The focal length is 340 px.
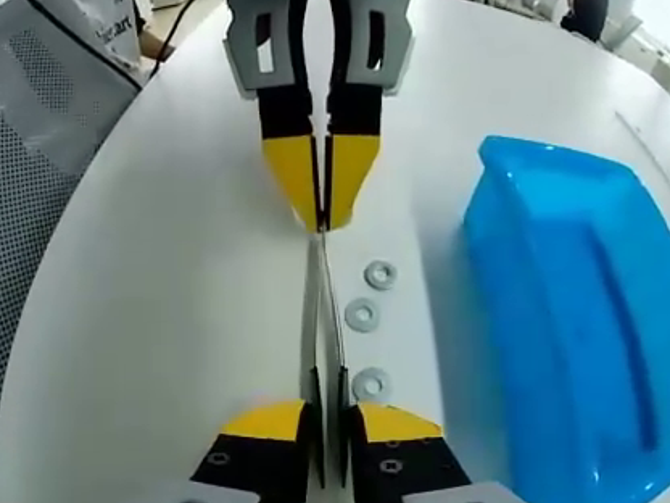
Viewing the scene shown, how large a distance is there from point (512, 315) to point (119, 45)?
89.4 cm

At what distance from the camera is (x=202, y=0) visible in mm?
2879

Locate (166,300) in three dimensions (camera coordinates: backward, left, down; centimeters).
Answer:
(-14.4, 7.8, 2.3)

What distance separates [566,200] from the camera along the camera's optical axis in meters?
0.169

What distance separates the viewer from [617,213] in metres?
0.160

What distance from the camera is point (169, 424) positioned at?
0.112m

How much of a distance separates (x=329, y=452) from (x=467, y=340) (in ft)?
0.251

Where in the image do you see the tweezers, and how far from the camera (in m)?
(318, 324), 0.143 m

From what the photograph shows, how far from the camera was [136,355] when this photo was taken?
0.418 ft

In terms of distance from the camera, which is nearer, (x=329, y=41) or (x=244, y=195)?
(x=244, y=195)

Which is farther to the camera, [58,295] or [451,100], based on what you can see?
[451,100]

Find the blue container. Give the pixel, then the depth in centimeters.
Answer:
(590,324), 14.3 centimeters

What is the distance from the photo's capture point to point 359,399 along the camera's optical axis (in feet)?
0.411

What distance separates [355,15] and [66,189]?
0.769 feet

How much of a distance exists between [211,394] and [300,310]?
0.053 metres

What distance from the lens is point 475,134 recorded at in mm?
233

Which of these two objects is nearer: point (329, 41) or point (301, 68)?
point (301, 68)

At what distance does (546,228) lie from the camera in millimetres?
179

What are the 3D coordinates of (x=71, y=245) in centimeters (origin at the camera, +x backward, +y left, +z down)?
(-15.8, 15.5, -0.3)
